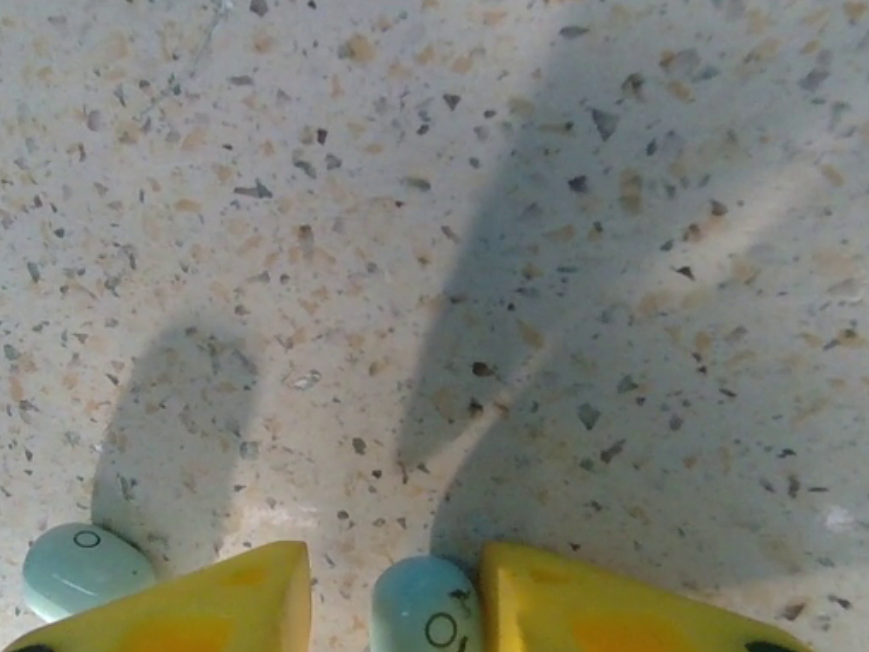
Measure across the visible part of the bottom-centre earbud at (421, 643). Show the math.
Actual size ≈ 1.5 cm
Edge pixels: (370, 643), (483, 643)
Size in the image = 483 - 370 = 113 px
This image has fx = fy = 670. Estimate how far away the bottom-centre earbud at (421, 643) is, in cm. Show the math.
Distance from the camera = focal length * actual size / size in the image = 670 * 1.5 / 113 = 8.9 cm
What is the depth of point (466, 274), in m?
0.083
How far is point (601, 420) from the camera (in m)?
0.082
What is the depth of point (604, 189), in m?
0.075
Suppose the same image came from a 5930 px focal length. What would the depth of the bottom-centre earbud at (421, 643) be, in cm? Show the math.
Distance from the camera = focal length * actual size / size in the image = 5930 * 1.5 / 113 = 78.7 cm
